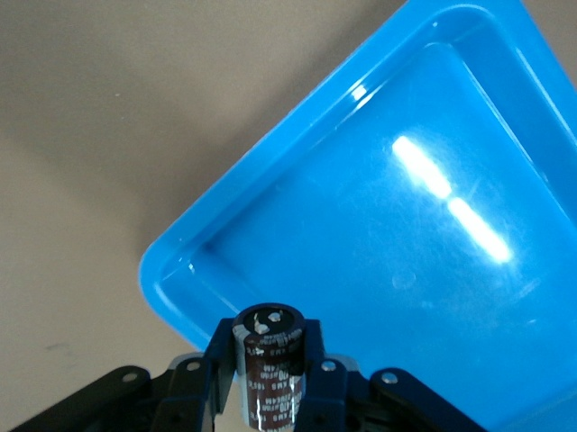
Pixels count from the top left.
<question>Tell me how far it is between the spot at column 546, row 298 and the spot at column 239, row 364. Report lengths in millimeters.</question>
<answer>232 millimeters or so.</answer>
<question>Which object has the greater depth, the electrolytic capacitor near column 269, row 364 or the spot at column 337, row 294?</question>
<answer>The spot at column 337, row 294, it's more distant.</answer>
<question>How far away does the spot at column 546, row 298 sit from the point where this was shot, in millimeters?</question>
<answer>Approximately 249 millimeters.</answer>
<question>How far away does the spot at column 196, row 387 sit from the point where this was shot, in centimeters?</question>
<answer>Depth: 10.3 centimeters.</answer>
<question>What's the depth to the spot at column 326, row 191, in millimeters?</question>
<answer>About 226 millimeters.</answer>
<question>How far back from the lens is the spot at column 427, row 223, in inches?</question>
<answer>About 9.1 inches from the camera.</answer>
